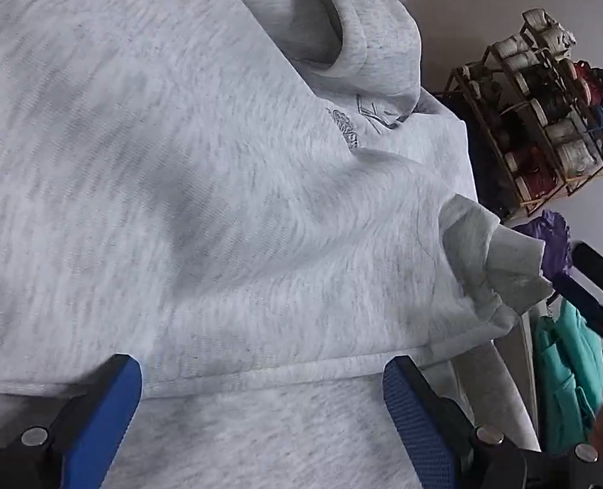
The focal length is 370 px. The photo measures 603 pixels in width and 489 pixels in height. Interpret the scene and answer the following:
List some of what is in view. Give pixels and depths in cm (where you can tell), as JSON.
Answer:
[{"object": "light grey hoodie", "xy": [140, 154]}, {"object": "shoe rack", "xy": [557, 117], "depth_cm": 106.4}]

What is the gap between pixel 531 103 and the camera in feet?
3.51

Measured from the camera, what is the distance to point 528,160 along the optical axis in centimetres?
113.5

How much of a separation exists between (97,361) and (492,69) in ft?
5.32

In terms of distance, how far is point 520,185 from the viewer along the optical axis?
1152 millimetres

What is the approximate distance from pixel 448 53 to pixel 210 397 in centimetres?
201.8

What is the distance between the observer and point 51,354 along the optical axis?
0.09 metres

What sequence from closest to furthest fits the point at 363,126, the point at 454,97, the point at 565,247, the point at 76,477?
1. the point at 76,477
2. the point at 363,126
3. the point at 565,247
4. the point at 454,97

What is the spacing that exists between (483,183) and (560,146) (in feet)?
1.18

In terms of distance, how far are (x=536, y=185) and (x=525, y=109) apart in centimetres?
28.1

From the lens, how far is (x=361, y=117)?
0.28 meters

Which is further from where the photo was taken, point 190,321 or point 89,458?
point 190,321

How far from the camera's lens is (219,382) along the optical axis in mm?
129

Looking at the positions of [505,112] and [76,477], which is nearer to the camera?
[76,477]

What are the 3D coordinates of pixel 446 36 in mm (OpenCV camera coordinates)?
(786, -1100, 1666)

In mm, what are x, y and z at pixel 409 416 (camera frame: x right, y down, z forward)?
(33, 50, 100)

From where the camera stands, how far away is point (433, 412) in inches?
3.51

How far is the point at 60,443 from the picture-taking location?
63 mm
